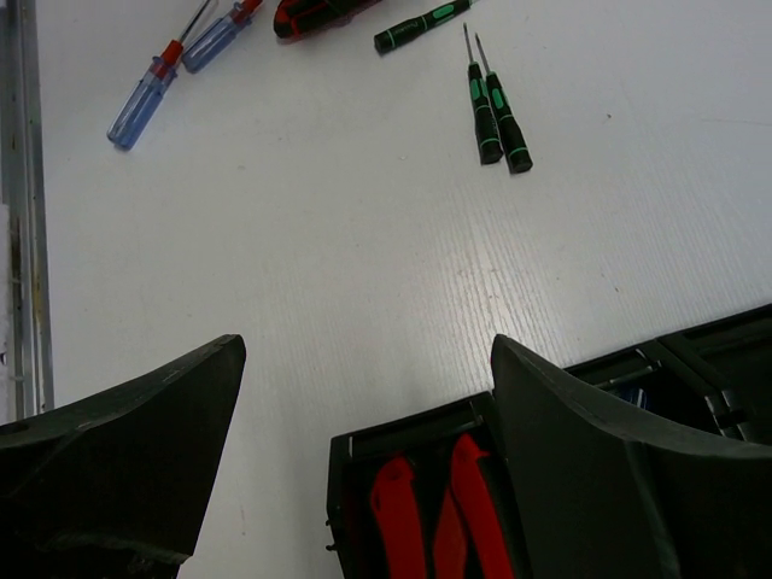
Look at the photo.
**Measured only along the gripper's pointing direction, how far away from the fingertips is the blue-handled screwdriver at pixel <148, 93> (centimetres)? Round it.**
Approximately 36 cm

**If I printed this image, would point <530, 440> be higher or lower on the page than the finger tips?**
Lower

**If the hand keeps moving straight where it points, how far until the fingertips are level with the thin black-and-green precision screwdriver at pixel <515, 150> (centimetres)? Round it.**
Approximately 26 cm

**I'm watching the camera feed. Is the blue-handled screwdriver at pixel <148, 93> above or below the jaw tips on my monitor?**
Above

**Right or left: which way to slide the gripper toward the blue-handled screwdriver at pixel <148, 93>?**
Left

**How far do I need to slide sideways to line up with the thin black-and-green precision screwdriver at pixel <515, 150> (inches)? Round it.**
Right: 4 in

